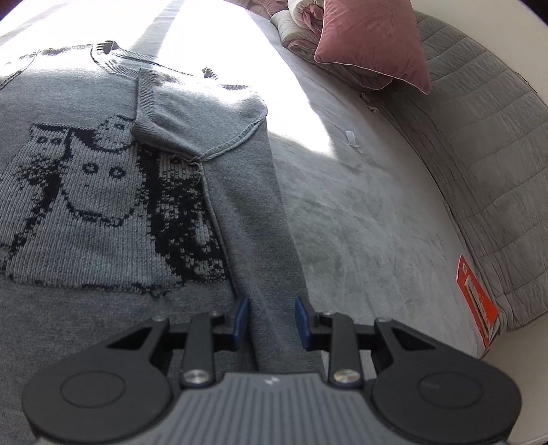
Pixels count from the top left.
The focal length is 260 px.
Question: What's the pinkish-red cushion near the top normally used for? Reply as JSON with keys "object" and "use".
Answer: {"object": "cushion", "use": "resting or leaning on, or decorating a bed"}

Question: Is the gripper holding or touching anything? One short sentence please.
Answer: The fingers are over the grey fabric and may be touching it, but I can't tell if they're gripping it.

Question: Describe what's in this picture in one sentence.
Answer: Grey clothes, one with a black pattern, are laid out on a pale surface with a pinkish-red cushion at the far end and black gripper fingers in the foreground.

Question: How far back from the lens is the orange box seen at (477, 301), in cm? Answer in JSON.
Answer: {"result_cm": 48.4}

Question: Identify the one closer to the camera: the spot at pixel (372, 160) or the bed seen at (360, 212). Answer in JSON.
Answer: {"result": "bed seen at (360, 212)"}

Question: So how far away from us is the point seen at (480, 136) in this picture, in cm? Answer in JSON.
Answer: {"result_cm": 60.4}

